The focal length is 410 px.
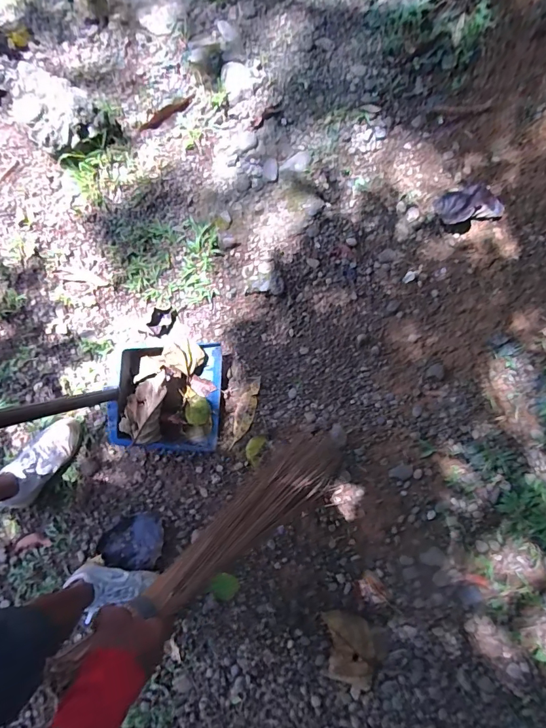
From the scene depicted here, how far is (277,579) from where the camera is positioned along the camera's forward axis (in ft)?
3.19

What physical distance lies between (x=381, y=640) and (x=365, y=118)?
1.39 metres

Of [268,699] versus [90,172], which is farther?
[90,172]

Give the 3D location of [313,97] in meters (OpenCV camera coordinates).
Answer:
(0.124, -0.819, 1.264)

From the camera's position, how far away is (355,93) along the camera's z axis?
1258 millimetres

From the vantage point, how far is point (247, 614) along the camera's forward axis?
37.80 inches

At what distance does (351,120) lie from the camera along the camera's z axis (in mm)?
1231

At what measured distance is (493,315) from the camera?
1.03 metres

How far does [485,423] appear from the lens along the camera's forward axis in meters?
1.00

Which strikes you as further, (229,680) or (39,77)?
(39,77)

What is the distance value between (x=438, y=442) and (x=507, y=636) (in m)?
0.42

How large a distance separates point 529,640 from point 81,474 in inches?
43.49

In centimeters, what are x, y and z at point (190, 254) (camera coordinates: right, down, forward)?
(-23.9, -31.6, 118.3)

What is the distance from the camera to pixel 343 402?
1060 millimetres

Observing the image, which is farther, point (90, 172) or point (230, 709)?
point (90, 172)

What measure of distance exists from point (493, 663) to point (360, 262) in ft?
3.20

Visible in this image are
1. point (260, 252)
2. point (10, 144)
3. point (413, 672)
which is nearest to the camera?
point (413, 672)

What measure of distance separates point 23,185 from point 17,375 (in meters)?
0.60

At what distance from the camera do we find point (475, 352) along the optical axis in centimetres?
103.7

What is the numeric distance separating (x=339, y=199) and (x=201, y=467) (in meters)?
0.83

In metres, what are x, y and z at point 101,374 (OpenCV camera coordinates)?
(-0.482, 0.028, 1.152)

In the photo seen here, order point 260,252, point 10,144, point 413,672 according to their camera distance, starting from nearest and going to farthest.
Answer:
point 413,672, point 260,252, point 10,144

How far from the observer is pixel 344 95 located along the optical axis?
1.26 metres
